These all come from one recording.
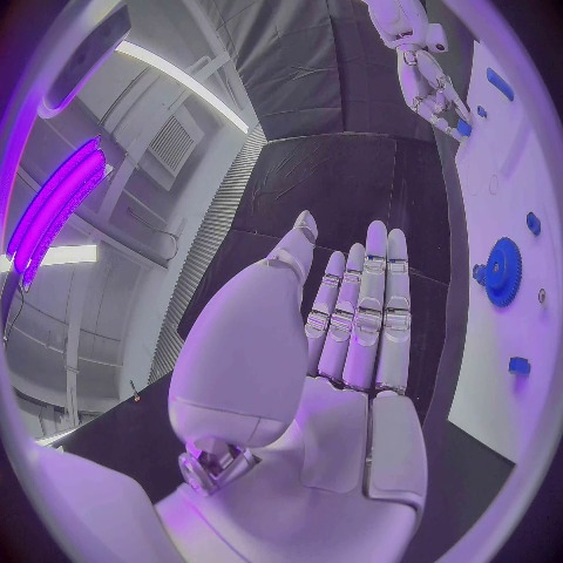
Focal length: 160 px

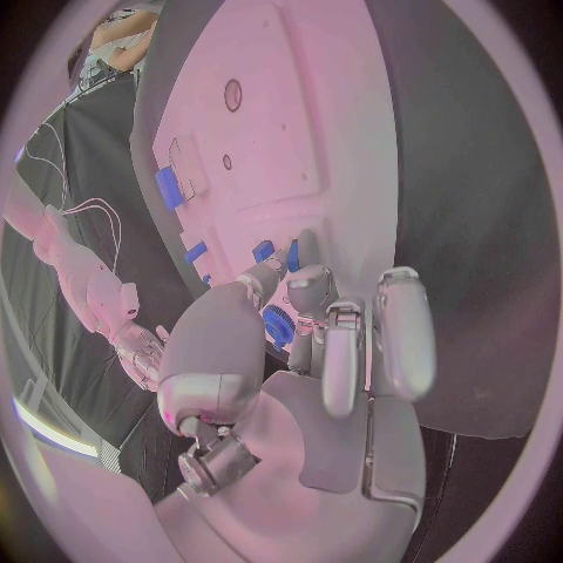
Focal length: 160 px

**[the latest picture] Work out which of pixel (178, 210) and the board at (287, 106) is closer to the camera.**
board at (287, 106)

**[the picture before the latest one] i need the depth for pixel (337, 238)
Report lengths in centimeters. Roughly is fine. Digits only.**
77

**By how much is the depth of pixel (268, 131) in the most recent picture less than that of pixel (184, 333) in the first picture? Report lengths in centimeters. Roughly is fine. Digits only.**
86

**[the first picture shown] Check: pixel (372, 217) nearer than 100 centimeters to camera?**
Yes

